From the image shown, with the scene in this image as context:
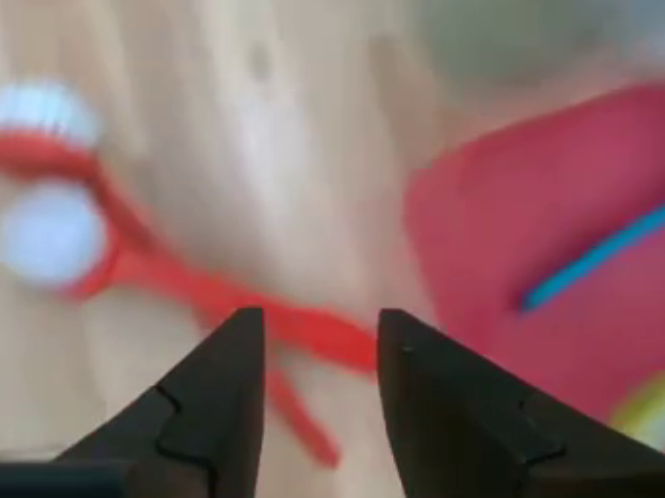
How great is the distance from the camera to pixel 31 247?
220 mm

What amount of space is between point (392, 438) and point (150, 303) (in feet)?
0.607

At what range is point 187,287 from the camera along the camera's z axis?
0.258m

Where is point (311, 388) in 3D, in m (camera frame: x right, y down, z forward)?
(-0.010, 0.063, 0.287)

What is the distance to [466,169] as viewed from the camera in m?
0.303

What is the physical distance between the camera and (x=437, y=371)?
0.083 metres

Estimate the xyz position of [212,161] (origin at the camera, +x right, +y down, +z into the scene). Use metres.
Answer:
(-0.053, -0.038, 0.269)

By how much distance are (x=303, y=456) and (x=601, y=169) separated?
0.200 meters

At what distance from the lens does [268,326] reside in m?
0.274

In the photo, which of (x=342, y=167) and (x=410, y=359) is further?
(x=342, y=167)

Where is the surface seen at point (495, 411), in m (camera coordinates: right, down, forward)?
(0.017, 0.018, 0.072)

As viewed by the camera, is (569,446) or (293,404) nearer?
(569,446)

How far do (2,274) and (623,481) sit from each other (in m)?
0.249

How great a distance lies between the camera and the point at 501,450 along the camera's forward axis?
65mm

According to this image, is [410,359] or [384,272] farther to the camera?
[384,272]

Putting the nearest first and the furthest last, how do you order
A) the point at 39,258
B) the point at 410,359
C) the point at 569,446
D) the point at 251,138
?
the point at 569,446 < the point at 410,359 < the point at 39,258 < the point at 251,138

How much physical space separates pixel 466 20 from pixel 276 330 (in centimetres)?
17.0

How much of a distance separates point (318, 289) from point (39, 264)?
0.395ft

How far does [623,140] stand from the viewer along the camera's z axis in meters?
0.328

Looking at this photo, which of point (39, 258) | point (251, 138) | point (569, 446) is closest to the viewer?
point (569, 446)

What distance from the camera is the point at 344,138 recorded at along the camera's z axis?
0.938 feet

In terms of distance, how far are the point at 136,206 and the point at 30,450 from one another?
11.0cm

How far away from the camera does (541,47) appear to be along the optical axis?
1.029 ft
